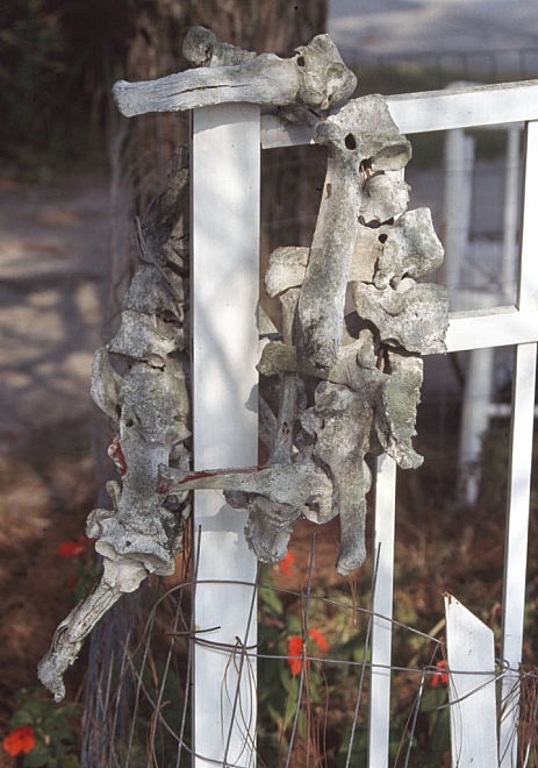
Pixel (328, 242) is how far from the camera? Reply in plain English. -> From where the picture was taken, pixel (328, 242) is about 1.82 meters away.
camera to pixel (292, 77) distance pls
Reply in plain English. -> The range from the camera to pixel (292, 77) is 1.82 meters.
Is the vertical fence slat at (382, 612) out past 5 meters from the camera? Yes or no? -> no
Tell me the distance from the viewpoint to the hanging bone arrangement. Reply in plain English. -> The hanging bone arrangement has a depth from the camera of 1.79 meters.
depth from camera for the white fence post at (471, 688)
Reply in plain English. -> The depth of the white fence post at (471, 688) is 2.04 meters.
